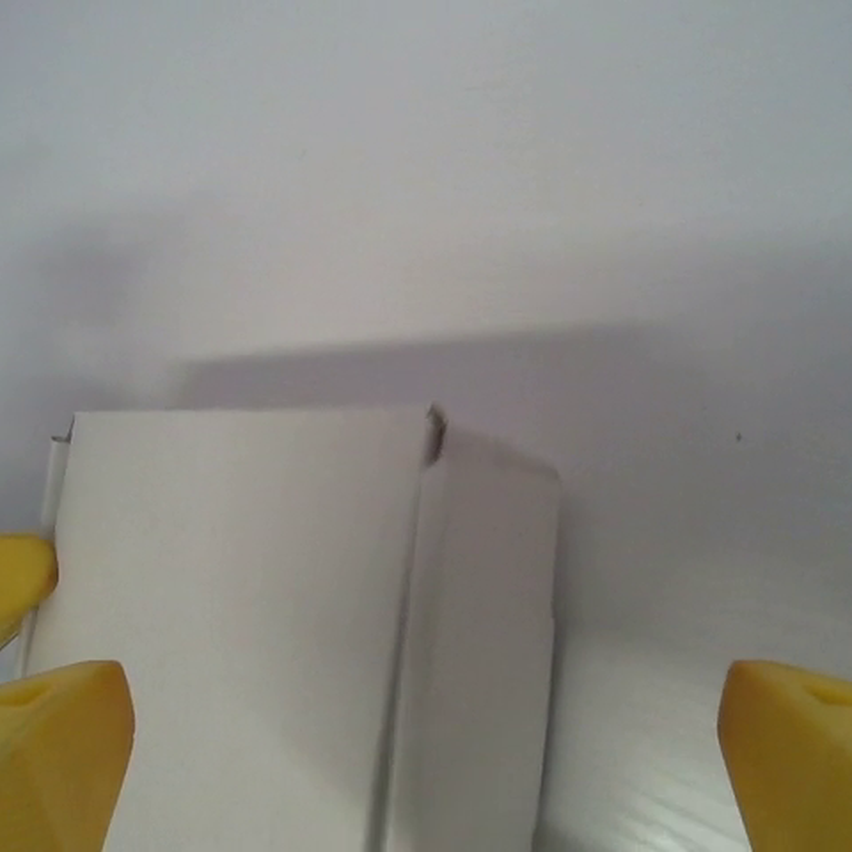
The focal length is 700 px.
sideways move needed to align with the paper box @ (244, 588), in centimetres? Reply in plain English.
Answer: To be in line with the paper box @ (244, 588), the fingertips should slide 3.8 centimetres to the left.
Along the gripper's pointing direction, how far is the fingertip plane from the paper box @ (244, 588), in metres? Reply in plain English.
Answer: The remaining forward travel before the fingers are even with the paper box @ (244, 588) is 0.044 metres.
